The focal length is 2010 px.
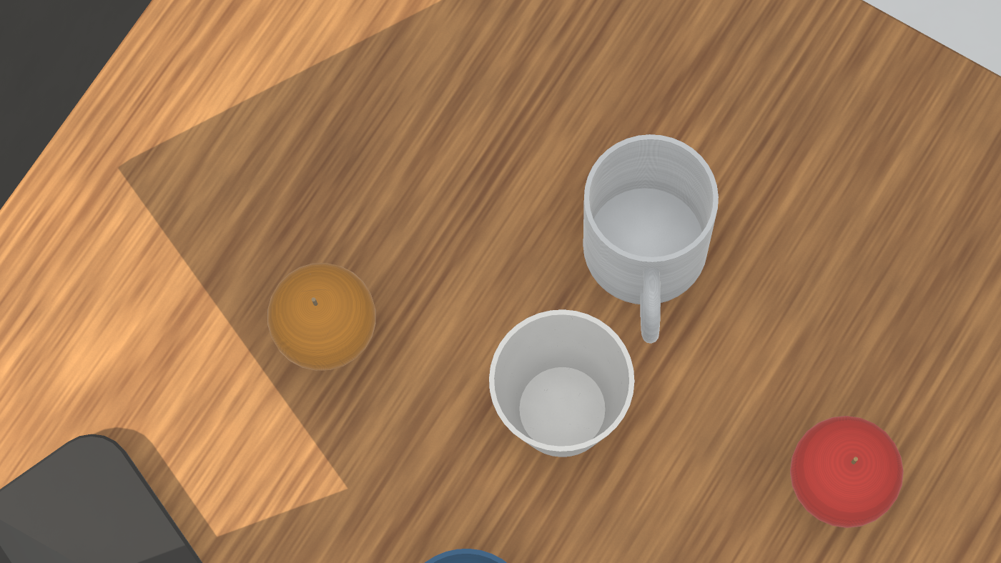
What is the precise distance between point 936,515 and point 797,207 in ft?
0.695

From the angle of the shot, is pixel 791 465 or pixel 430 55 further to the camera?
pixel 430 55

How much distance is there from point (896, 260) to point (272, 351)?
1.303 ft

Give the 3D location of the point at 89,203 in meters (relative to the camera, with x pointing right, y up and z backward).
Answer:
(-0.265, 0.051, -1.298)

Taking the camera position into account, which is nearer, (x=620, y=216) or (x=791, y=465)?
(x=791, y=465)

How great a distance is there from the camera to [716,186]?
1185mm

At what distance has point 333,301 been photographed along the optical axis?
1.212 meters

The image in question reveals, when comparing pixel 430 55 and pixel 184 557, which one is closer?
pixel 184 557

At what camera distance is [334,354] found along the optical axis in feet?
3.996

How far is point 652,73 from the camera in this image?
1.309 meters

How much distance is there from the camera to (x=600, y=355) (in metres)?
1.211

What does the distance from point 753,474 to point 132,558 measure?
38.3 centimetres

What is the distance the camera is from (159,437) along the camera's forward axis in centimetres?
125.4

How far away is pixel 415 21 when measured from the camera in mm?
1324

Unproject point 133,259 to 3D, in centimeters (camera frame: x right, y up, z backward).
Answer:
(-23.5, 1.4, -128.7)

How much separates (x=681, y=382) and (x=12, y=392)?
420mm

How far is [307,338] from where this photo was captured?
1.211m
